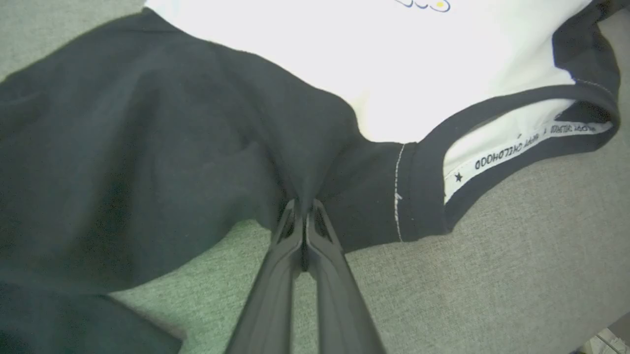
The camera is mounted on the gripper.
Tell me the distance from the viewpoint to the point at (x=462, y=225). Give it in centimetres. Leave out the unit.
13.5

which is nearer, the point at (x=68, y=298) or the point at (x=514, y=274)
point at (x=68, y=298)

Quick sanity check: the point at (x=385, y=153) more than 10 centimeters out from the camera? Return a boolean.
True

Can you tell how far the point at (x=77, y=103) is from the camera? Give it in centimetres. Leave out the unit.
11.1

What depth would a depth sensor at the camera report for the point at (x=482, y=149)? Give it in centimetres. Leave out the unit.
14.2

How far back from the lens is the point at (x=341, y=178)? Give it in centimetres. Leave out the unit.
12.5

